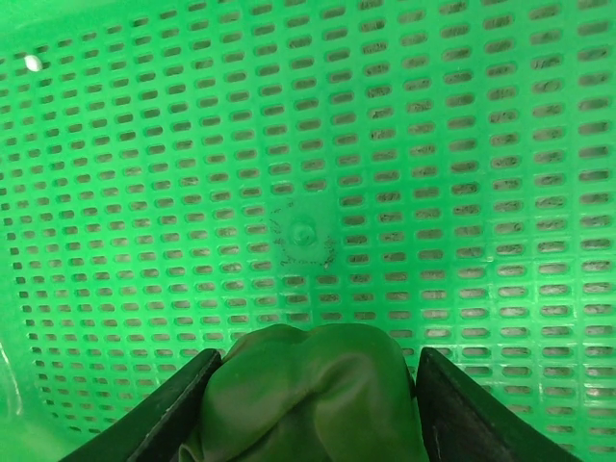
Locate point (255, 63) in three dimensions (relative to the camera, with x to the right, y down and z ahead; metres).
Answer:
(-0.019, -0.057, 0.126)

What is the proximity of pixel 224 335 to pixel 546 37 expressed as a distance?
0.143 meters

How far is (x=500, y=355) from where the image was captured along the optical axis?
12.1 cm

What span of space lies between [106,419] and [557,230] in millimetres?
194

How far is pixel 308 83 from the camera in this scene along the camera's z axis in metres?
0.123

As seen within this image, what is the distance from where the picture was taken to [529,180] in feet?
0.365

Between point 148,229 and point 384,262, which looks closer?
point 384,262

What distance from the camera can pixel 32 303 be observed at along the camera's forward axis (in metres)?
0.166

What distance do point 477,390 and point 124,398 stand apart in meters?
0.151

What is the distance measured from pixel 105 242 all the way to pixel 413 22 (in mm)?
138

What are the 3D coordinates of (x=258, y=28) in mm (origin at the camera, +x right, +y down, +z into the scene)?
(-18, -67, 124)

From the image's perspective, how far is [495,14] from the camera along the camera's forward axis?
4.21 inches

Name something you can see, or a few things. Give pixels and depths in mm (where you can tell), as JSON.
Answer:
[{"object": "green toy vegetable", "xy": [308, 371], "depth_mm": 76}, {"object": "green mesh basket", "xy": [404, 144]}]

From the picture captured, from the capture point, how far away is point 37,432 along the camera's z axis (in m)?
0.177

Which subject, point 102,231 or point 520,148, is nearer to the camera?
point 520,148

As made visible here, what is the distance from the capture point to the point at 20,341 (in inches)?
6.67

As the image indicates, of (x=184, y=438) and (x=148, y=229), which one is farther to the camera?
(x=148, y=229)

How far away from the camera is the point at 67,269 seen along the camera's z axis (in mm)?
158
